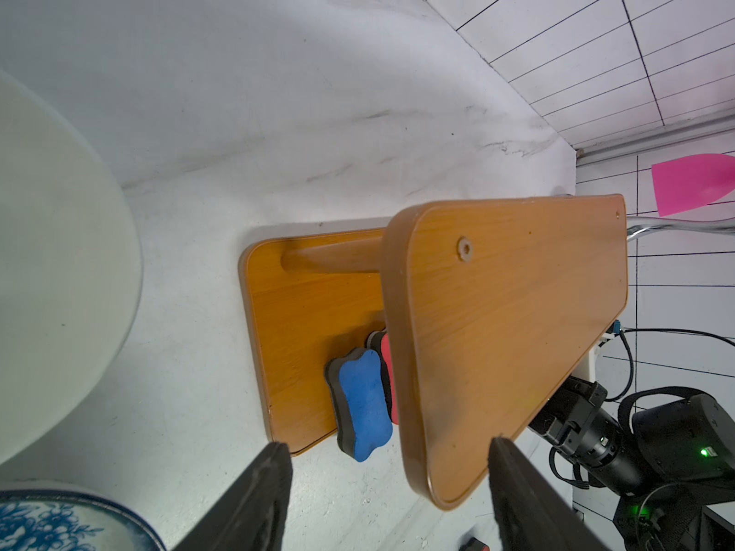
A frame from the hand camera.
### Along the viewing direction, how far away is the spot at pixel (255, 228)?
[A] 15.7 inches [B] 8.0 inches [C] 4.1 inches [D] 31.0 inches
B

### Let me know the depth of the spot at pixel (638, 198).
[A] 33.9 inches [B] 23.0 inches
B

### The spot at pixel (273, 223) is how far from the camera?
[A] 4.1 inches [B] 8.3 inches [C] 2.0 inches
B

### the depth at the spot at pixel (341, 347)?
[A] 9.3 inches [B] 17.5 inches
A

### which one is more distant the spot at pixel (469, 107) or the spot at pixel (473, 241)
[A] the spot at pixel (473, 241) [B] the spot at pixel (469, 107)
B

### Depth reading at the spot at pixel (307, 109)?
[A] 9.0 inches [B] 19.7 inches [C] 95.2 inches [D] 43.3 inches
A

